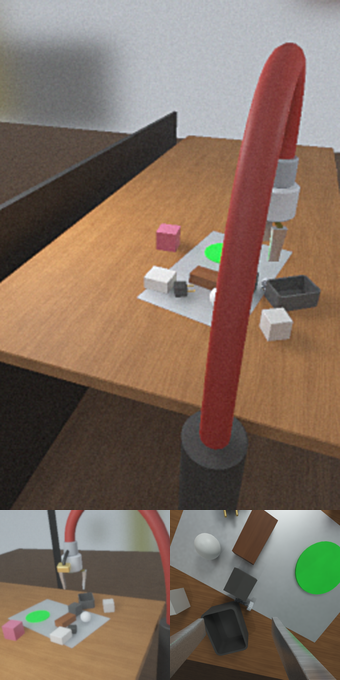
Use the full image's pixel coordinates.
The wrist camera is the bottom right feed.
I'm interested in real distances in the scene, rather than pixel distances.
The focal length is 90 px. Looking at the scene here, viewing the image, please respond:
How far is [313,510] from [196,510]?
20.7cm

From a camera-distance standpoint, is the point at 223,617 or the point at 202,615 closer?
the point at 202,615

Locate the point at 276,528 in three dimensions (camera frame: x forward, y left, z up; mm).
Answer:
(174, -40, 124)

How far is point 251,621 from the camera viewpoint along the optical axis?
0.217m

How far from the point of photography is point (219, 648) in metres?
0.200

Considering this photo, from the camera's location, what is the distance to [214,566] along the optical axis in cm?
18.6

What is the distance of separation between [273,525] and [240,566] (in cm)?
8.7

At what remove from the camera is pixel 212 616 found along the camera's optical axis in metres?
0.205

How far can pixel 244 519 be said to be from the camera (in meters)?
0.169

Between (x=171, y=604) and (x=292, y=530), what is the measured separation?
252 millimetres

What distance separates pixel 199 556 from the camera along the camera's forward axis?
0.594 ft

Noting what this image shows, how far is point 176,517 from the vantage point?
0.544 ft

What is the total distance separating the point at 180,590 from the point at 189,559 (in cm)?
6.2

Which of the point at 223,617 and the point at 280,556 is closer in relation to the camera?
the point at 280,556

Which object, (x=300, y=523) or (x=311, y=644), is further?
(x=311, y=644)

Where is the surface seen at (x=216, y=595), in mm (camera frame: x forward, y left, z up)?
(201, 82, -2)

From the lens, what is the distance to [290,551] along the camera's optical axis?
0.184 meters

